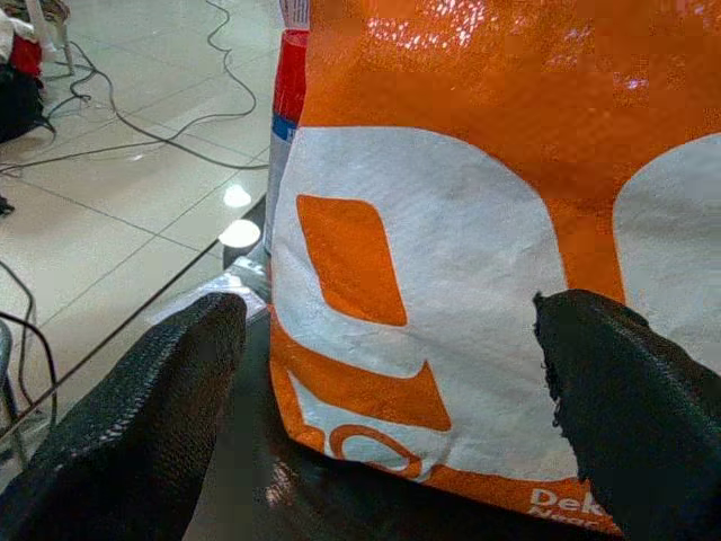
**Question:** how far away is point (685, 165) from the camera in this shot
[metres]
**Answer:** 0.137 m, roughly.

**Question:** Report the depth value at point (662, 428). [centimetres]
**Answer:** 6.5 cm, roughly.

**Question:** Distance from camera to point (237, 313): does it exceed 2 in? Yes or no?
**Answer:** Yes

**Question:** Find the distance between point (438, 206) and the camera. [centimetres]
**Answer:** Roughly 18.3 cm from the viewpoint.

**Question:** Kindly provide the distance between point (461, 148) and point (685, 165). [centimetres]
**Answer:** Looks like 7.1 cm.

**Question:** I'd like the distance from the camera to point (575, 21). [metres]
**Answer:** Somewhere near 0.134 m.

